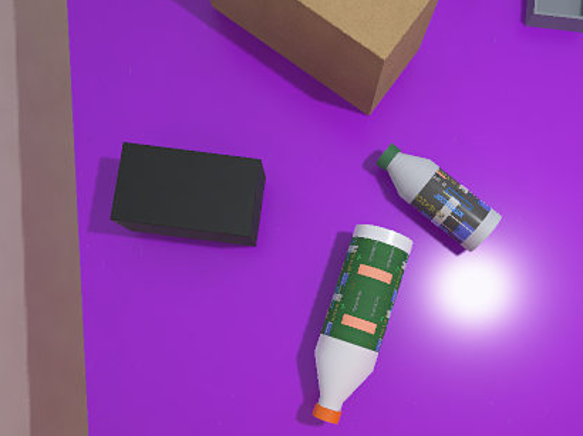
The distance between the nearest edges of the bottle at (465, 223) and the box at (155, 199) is 0.130 meters.
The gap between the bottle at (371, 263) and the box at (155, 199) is 0.104 meters.
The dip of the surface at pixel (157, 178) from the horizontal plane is 0°.
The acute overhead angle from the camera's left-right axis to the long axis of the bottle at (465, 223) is 40°.
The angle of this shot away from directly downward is 12°.
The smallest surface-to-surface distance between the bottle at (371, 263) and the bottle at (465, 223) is 0.037 meters.
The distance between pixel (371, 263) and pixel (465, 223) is 0.117 meters.
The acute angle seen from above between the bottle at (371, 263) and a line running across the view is 71°.
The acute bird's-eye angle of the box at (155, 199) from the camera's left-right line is 8°.
